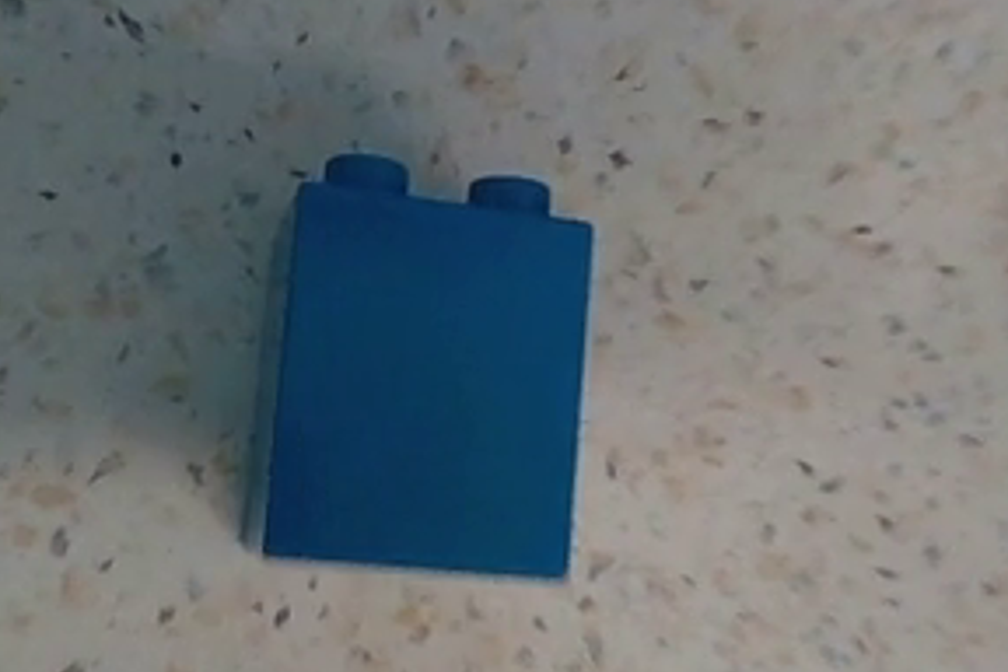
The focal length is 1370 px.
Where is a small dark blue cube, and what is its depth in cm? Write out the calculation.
Location: (428, 358)
Opposite edges: (408, 564), (437, 201)
Size in pixels = √((437 - 408)² + (564 - 201)²) = 364 px
True size ≈ 3.7 cm
Depth = focal length × true size / size in pixels = 1370 × 3.7 / 364 = 13.9 cm
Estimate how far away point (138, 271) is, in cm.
16.5
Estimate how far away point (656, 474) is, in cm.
17.8
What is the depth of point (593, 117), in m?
0.179
